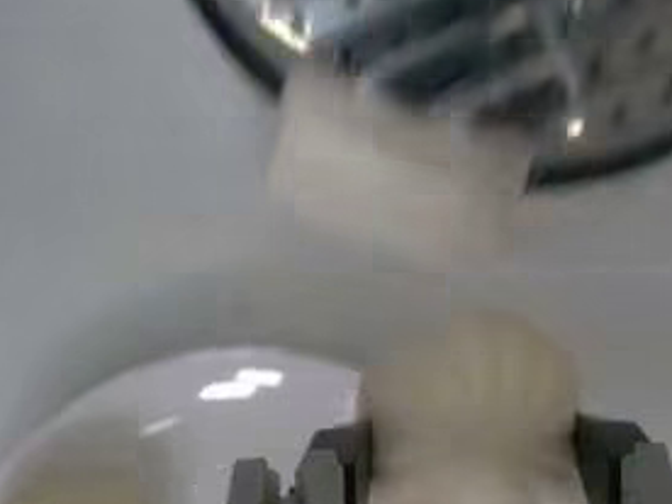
Question: In this picture, how far from the camera is pixel (317, 286)?
Answer: 18.3in

Question: Estimate the camera's range to pixel (631, 32).
Answer: 12.6in

Question: Pixel (631, 32) is how far from pixel (149, 230)?
Answer: 11.2in

Question: Estimate the camera's range to pixel (91, 198).
Answer: 18.8in

Question: Straight-line distance, pixel (91, 198) to pixel (203, 64)?
Answer: 3.9in

Question: distance from pixel (88, 371) to pixel (317, 286)?
Answer: 5.3in

Question: please estimate depth for pixel (203, 64)
Answer: 19.1in

Question: distance camera pixel (149, 230)
Answer: 18.7in

